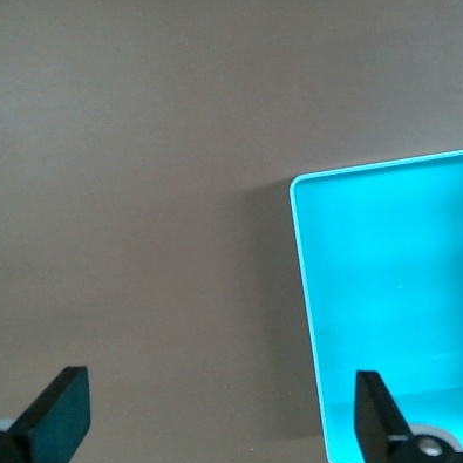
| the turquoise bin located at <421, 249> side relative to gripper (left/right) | Right |
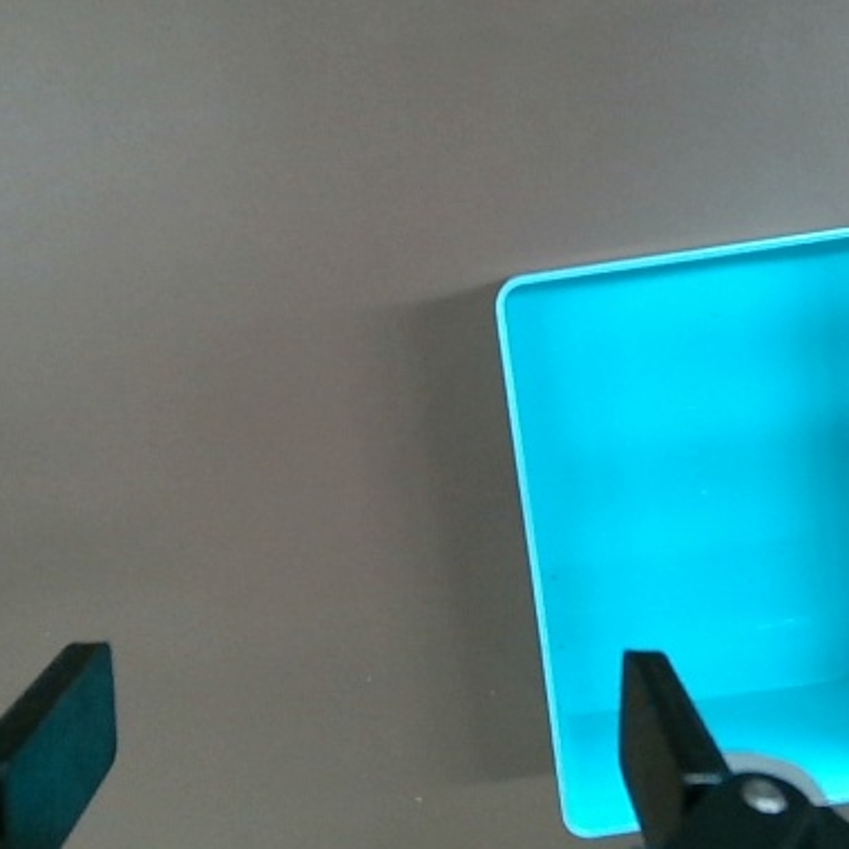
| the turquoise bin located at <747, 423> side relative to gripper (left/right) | Right |
